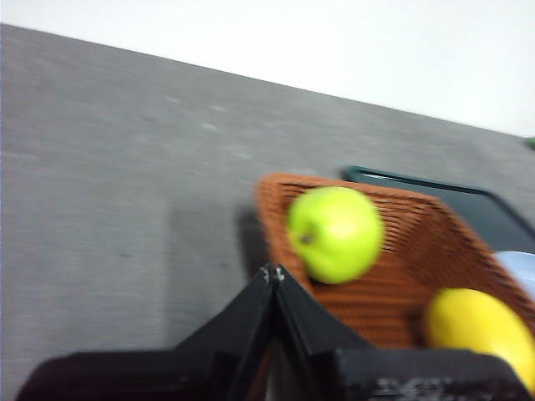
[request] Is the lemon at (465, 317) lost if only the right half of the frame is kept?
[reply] No.
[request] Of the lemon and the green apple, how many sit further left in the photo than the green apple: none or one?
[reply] None.
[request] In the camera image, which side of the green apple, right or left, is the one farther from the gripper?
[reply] Right.
